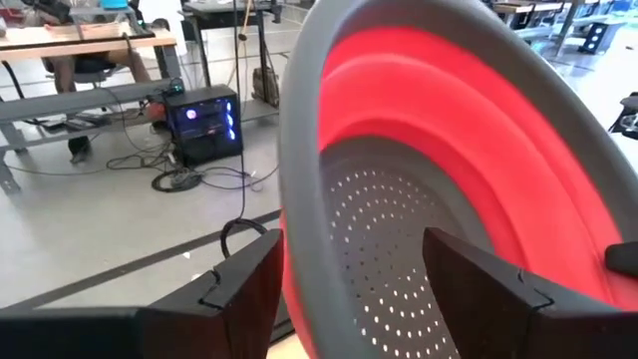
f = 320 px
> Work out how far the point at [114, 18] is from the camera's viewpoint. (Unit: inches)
Somewhere near 87.6 in.
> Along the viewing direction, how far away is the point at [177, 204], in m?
The point at [177, 204] sits about 2.050 m away.
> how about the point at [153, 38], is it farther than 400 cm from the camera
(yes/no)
no
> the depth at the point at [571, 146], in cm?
Its depth is about 16.7 cm.
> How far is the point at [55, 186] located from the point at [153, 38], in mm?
I'd say 1220 mm.
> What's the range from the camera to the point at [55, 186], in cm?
I'd estimate 219.5 cm.
